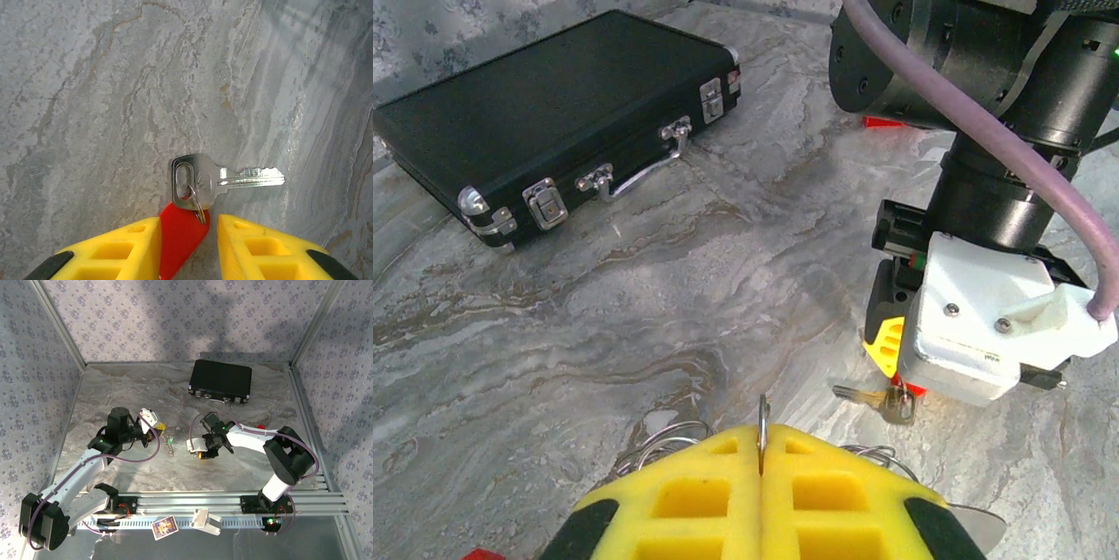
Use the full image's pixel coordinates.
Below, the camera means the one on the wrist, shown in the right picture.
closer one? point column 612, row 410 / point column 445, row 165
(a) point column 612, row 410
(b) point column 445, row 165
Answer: a
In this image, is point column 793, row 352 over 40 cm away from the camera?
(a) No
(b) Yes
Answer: a
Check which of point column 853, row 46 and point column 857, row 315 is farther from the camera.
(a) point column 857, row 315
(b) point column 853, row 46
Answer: a
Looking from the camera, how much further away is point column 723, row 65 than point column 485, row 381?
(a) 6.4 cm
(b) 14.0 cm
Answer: b
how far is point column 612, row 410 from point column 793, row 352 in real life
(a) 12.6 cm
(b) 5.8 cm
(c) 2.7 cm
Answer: a
